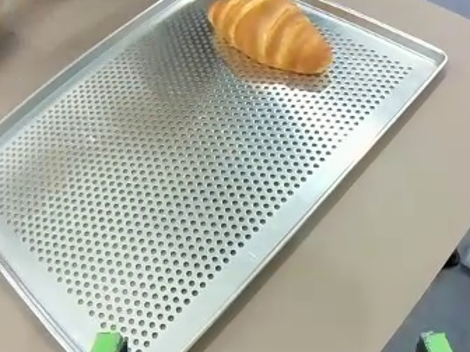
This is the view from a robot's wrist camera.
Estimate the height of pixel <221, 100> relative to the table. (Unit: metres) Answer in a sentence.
Its height is 0.000 meters.
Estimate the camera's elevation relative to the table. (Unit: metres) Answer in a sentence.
The camera is at 0.326 meters.
